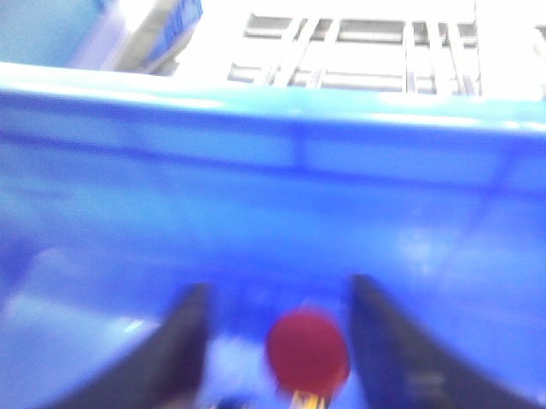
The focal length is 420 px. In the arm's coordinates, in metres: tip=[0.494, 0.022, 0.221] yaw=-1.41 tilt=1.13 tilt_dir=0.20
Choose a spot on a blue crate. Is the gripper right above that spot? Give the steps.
Blue crate: pixel (147, 187)
Going straight down, the gripper lands at: (298, 396)
Error right in the picture ≈ -0.060 m
Error up in the picture ≈ 0.080 m
Picture right, in the arm's axes = (cos(yaw), sin(yaw)) = (cos(-1.41), sin(-1.41)) = (0.160, -0.987)
Picture up, in the arm's axes = (-sin(yaw), cos(yaw)) = (0.987, 0.160)
Move = error right * picture right + error up * picture up = -0.060 * (0.160, -0.987) + 0.080 * (0.987, 0.160) = (0.069, 0.072) m
Goal = tip + move = (0.494, 0.022) + (0.069, 0.072) = (0.563, 0.094) m
Length of the move = sqrt(0.069^2 + 0.072^2) = 0.100 m
Lined up (within 0.02 m)? 0.100 >= 0.02, so no
